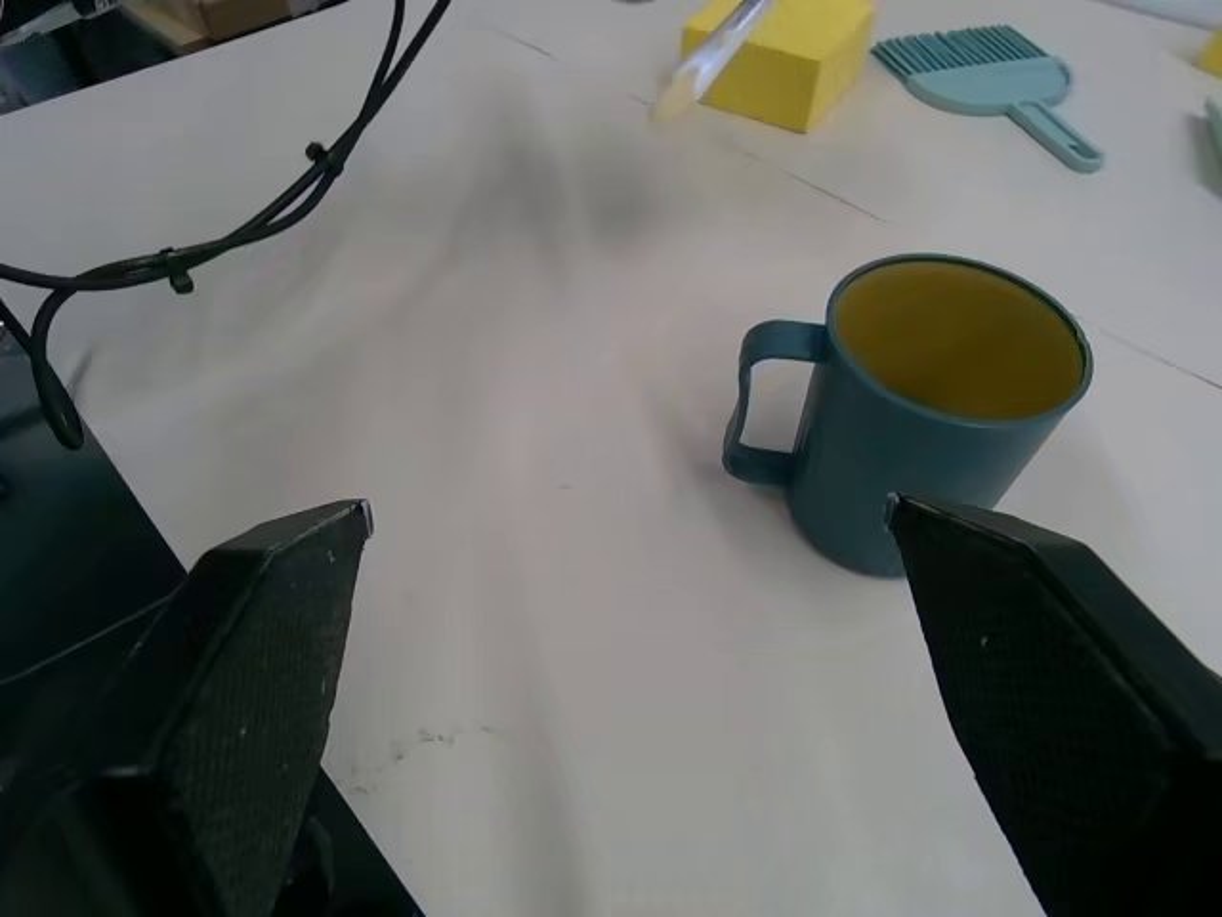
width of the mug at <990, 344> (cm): 11.1
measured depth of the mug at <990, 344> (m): 0.262
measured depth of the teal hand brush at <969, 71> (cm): 53.3
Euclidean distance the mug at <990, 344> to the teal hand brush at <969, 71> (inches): 15.1
